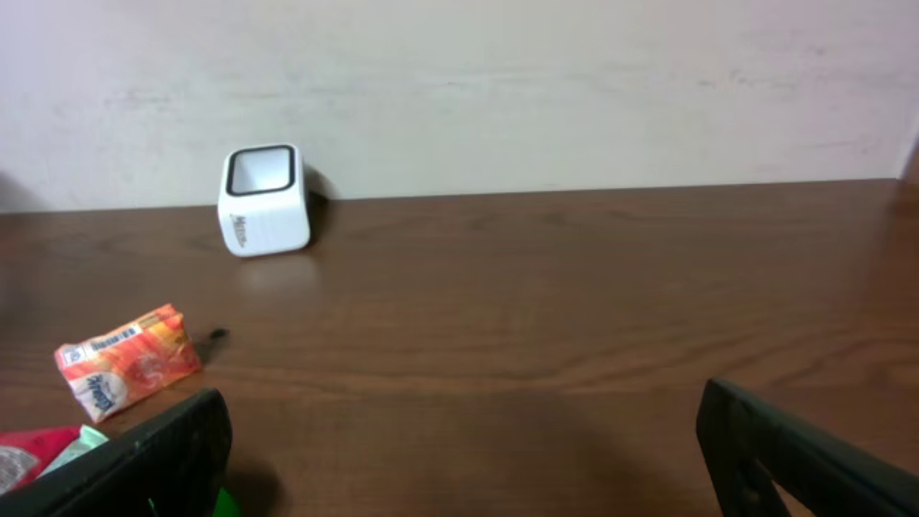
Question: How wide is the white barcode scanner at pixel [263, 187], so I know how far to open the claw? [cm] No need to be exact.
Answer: 9 centimeters

